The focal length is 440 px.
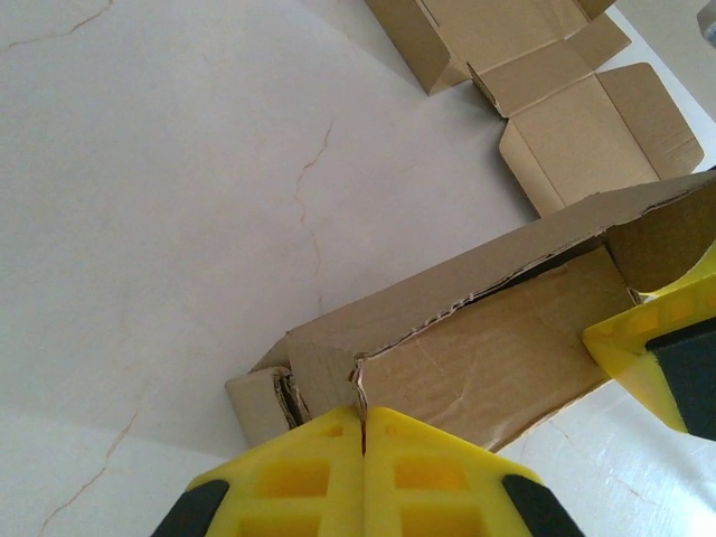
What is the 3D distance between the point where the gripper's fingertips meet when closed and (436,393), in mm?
54

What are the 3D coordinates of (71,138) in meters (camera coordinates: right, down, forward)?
(-0.174, -0.079, 0.264)

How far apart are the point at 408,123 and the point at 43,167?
25.4 cm

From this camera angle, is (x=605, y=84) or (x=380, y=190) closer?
(x=380, y=190)

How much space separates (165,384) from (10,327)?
0.083m

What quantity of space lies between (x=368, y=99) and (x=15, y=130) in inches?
9.25

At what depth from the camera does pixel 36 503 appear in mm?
214

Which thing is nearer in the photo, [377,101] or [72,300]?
[72,300]

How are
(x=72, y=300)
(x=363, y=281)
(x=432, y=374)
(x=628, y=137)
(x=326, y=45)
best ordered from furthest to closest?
(x=628, y=137)
(x=326, y=45)
(x=363, y=281)
(x=72, y=300)
(x=432, y=374)

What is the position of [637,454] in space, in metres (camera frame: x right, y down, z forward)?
(0.222, 0.149, 0.347)

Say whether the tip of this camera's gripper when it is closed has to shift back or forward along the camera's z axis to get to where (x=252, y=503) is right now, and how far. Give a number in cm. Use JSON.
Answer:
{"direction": "back", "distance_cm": 3.5}

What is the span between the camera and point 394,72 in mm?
365

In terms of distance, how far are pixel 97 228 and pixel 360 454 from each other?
0.808ft

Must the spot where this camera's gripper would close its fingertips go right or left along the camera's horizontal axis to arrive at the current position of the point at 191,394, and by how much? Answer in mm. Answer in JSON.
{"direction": "left", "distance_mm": 97}

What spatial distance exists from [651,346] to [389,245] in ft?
0.669

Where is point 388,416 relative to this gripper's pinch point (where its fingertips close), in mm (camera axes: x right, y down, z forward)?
(4, -6, -9)

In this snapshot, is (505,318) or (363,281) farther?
(363,281)

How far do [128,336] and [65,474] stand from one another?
74 millimetres

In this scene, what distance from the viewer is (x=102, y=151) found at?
26.8cm

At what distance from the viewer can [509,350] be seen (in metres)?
0.155

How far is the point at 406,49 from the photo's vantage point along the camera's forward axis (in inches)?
14.26

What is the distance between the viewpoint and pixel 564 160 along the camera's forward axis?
39.9cm

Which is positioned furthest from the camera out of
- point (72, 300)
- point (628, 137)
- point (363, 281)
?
point (628, 137)

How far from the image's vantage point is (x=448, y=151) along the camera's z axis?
1.189 ft

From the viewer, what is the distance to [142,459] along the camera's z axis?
0.234m

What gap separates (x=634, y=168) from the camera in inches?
17.08

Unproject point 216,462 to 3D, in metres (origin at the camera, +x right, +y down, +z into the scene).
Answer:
(-0.080, 0.109, 0.245)
